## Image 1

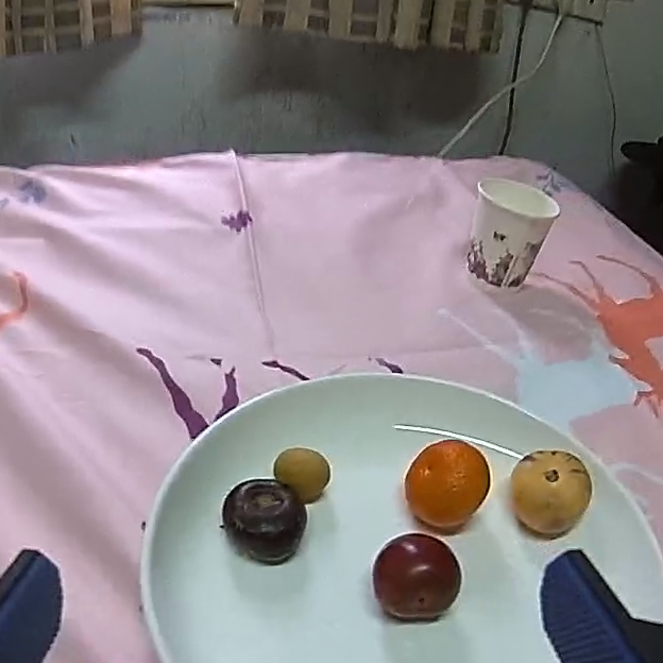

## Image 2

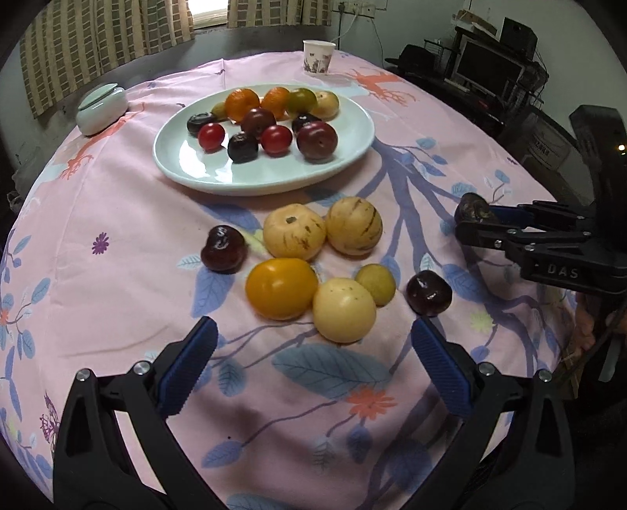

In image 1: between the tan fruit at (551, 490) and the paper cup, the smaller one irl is the tan fruit.
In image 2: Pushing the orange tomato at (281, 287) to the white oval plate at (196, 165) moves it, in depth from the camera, farther
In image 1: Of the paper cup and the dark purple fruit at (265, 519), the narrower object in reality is the dark purple fruit.
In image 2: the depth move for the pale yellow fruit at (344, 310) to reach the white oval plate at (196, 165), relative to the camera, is farther
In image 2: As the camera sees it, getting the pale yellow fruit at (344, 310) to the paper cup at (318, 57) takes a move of 4 millimetres to the left, 441 millimetres up and 272 millimetres forward.
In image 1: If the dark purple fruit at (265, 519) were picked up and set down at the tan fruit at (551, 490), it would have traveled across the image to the right.
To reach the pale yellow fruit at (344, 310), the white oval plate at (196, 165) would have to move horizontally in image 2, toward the right.
